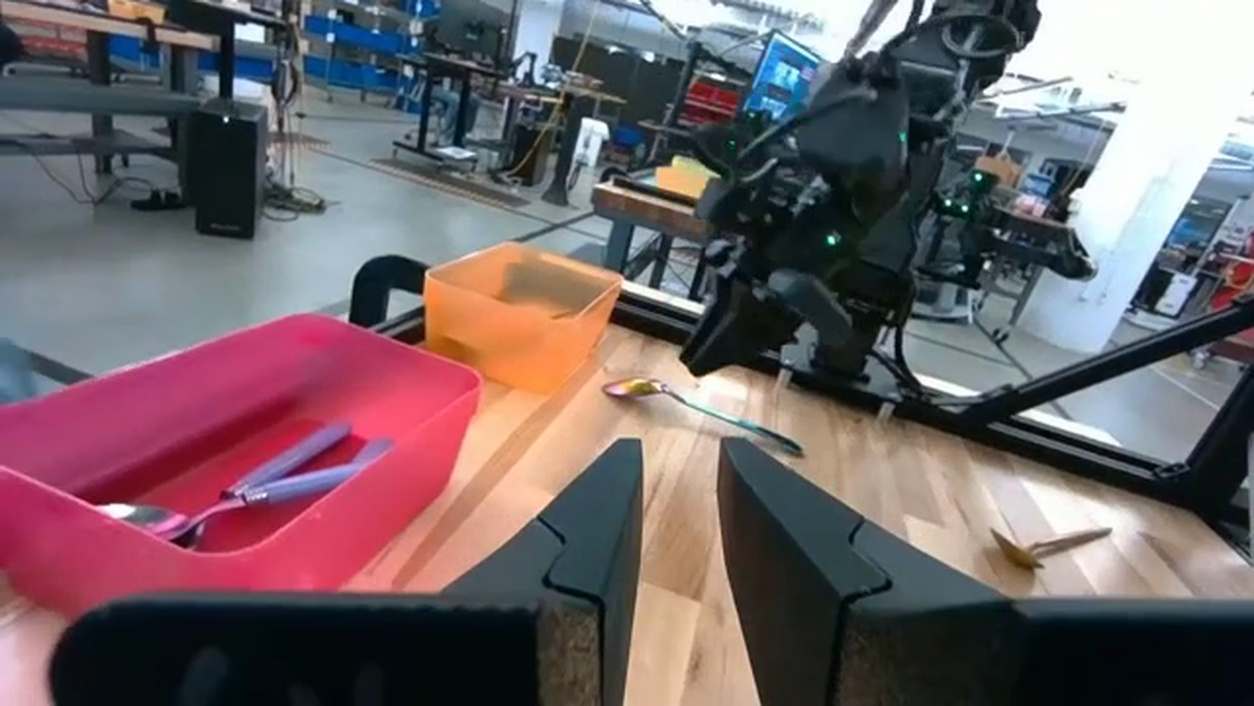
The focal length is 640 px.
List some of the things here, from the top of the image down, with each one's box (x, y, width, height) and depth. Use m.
- blue storage shelf: [304, 14, 104, 39], 5.617 m
- blue storage shelf: [304, 55, 94, 35], 5.823 m
- black computer tower: [186, 98, 82, 141], 3.191 m
- black computer tower: [507, 126, 46, 60], 5.592 m
- computer monitor: [1021, 173, 33, 25], 4.609 m
- orange plastic bin: [423, 243, 200, 149], 0.475 m
- pink plastic bin: [0, 316, 482, 300], 0.314 m
- shiny metal spoon: [602, 378, 201, 79], 0.539 m
- purple handled utensil: [221, 422, 130, 76], 0.364 m
- shiny metal spoon: [98, 439, 294, 108], 0.279 m
- gold spoon: [991, 528, 120, 41], 0.442 m

